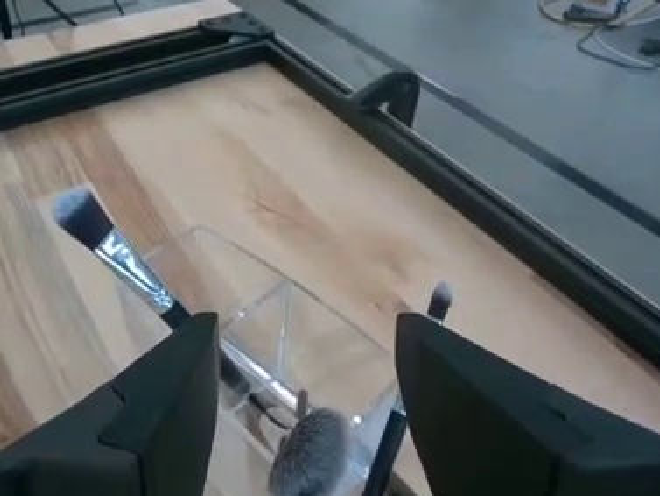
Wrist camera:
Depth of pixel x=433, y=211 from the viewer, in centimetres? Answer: roughly 43.3 cm
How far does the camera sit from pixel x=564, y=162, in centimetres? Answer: roughly 204.4 cm
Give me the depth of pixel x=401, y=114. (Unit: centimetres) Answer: roughly 52.4 cm
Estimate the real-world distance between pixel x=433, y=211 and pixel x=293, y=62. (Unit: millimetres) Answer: roughly 221 mm
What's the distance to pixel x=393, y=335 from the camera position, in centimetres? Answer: roughly 34.6 cm
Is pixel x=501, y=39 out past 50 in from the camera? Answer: yep
